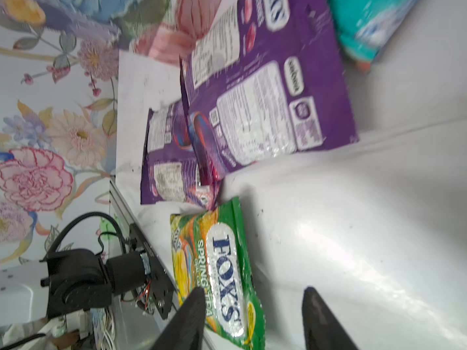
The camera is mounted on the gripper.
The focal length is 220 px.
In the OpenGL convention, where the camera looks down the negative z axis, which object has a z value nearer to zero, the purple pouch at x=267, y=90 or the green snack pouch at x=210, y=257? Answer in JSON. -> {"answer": "the purple pouch"}
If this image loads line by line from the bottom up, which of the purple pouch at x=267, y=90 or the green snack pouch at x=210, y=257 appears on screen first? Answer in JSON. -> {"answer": "the green snack pouch"}
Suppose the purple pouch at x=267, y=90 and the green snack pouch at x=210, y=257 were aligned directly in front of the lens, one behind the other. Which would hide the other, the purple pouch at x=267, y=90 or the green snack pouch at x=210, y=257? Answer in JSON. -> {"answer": "the purple pouch"}
